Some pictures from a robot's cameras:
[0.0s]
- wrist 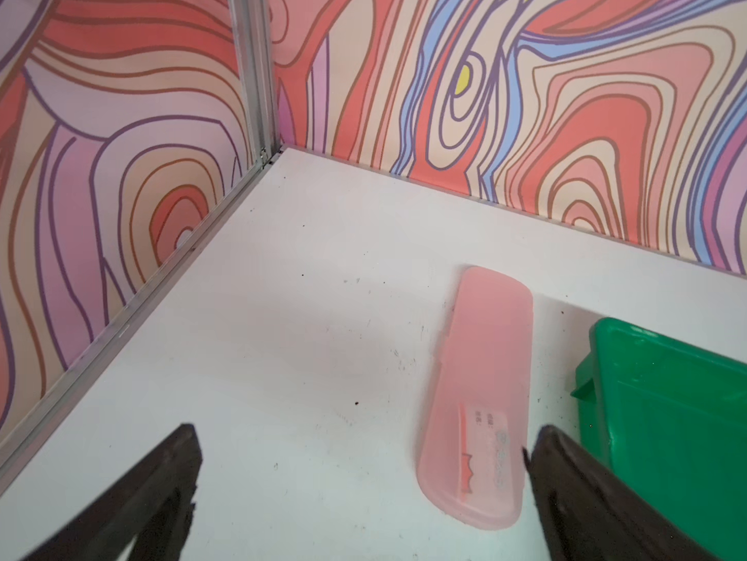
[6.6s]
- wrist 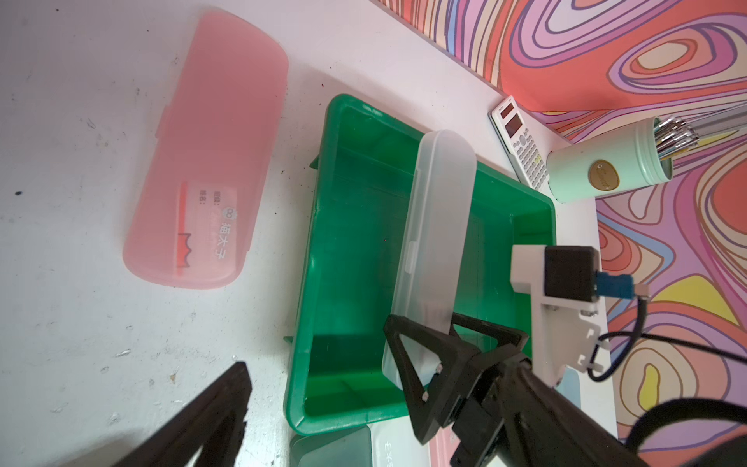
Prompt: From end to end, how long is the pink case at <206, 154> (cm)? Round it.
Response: I'd put the pink case at <206, 154> at 22 cm.

